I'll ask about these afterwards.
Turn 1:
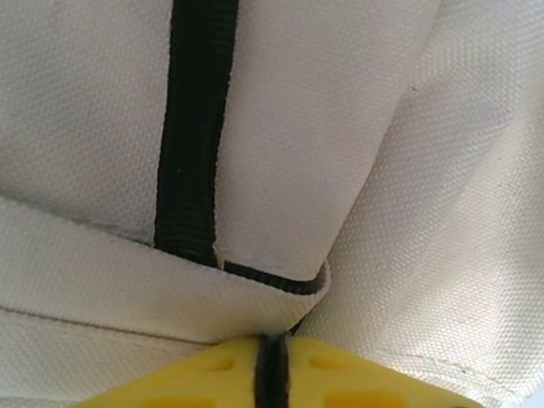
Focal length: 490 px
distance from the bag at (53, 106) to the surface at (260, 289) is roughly 4.4 cm
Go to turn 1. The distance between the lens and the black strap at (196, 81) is 7.3 cm.
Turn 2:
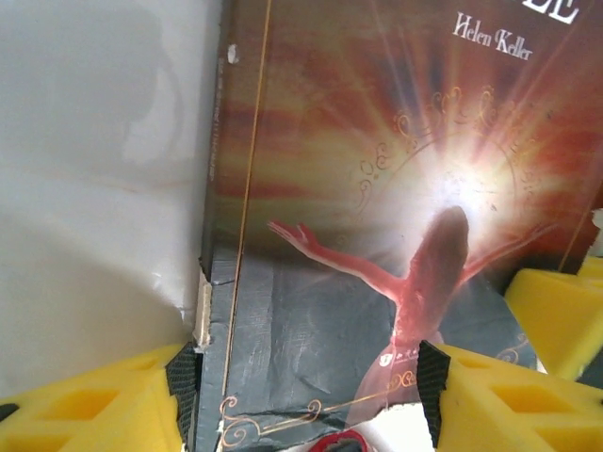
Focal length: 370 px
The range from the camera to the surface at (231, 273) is 8.3 cm.
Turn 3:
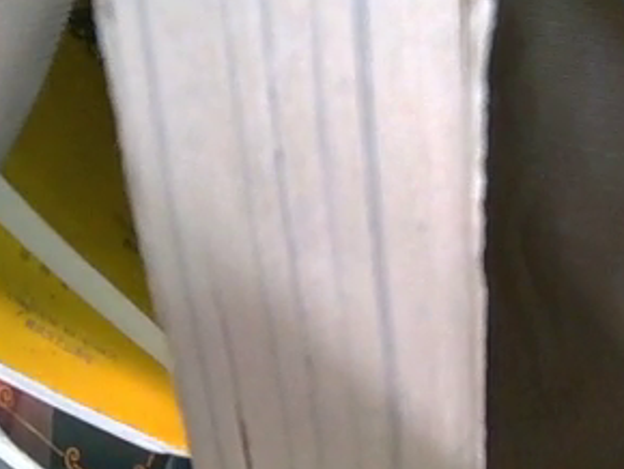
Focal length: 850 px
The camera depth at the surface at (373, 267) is 4.4 cm.
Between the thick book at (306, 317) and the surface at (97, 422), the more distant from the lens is the surface at (97, 422).
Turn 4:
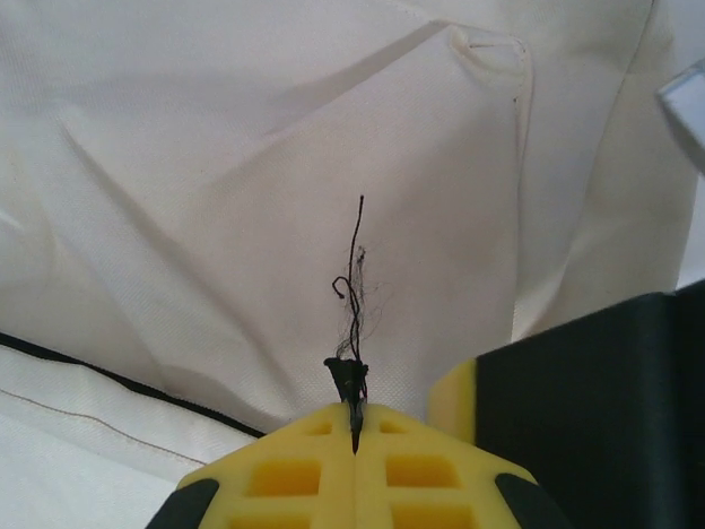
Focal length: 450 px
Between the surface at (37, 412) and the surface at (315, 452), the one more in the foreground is the surface at (315, 452).
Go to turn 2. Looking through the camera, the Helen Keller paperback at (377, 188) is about 9.2 cm away.
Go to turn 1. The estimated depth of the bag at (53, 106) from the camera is 7.0 cm.
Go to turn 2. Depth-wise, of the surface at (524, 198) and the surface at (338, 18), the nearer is the surface at (338, 18).
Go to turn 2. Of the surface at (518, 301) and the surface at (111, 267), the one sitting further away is the surface at (518, 301).
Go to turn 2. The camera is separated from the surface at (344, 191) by 8.8 cm.
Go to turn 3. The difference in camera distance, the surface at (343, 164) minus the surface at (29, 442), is -20.9 cm.
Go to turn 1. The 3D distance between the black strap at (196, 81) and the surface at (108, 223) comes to 2.7 cm.
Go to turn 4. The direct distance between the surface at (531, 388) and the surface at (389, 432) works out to 3.1 cm.
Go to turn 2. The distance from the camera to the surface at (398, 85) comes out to 8.4 cm.
